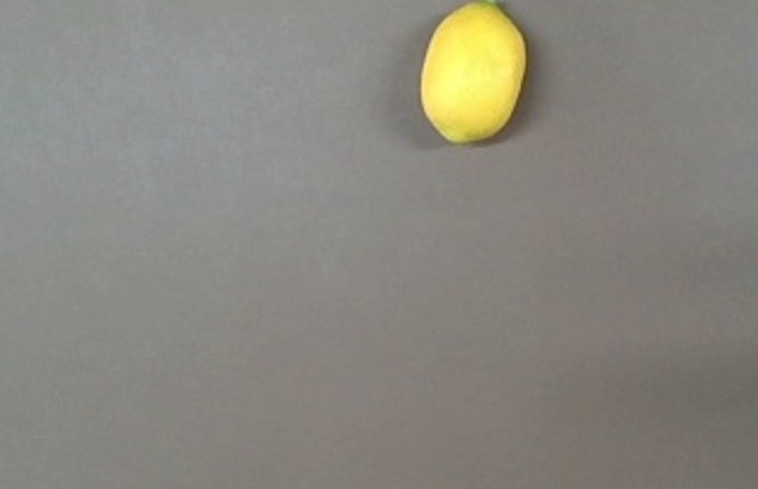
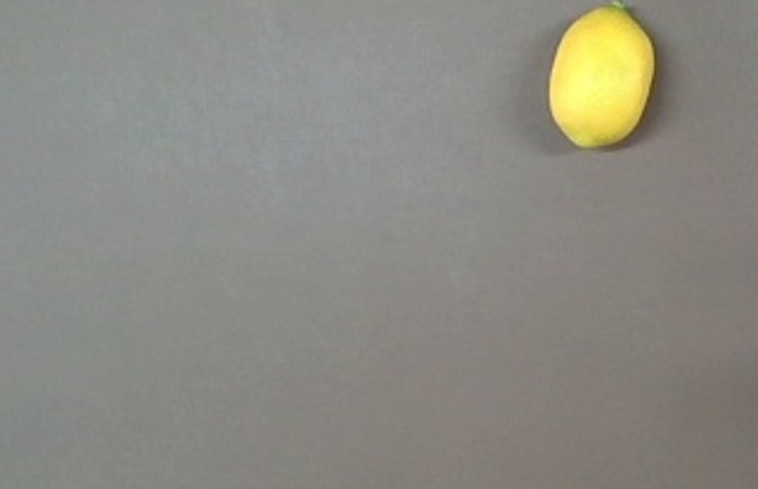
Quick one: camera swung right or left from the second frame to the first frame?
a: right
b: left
a
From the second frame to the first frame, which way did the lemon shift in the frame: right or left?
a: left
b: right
a
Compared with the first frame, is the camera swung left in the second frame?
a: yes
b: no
a
